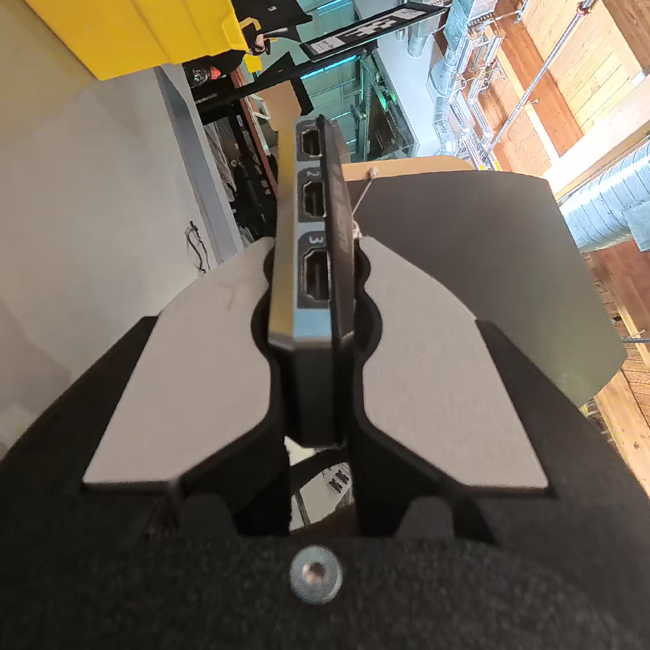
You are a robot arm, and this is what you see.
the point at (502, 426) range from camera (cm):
7
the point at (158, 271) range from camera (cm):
27
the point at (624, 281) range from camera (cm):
381
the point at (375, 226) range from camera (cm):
40
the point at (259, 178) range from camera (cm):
244
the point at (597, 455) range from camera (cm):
7
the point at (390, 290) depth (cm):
10
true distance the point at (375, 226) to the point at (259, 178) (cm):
222
